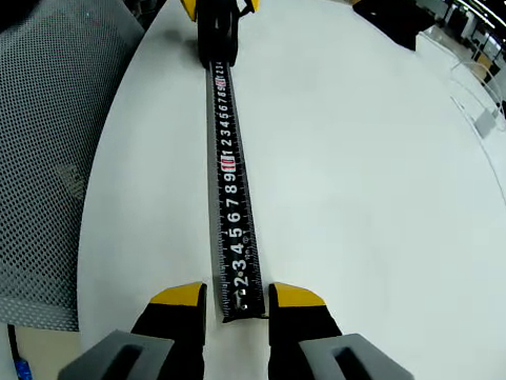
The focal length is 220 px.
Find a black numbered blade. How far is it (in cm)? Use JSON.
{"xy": [241, 290], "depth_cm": 11.4}
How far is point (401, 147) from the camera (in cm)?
17.7
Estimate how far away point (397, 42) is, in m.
0.316
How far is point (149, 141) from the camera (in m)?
0.171
